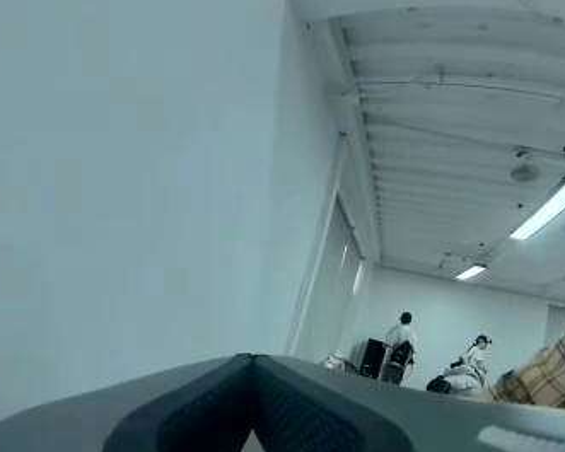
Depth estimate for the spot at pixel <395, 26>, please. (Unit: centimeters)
about 117.2 centimeters

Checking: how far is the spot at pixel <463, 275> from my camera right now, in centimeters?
about 367.5 centimeters

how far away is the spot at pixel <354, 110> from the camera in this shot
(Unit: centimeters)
about 166.0 centimeters

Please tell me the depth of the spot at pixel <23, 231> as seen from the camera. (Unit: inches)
about 12.2 inches

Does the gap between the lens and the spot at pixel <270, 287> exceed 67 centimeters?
yep

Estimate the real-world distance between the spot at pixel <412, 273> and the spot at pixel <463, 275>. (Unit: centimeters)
about 122.0 centimeters

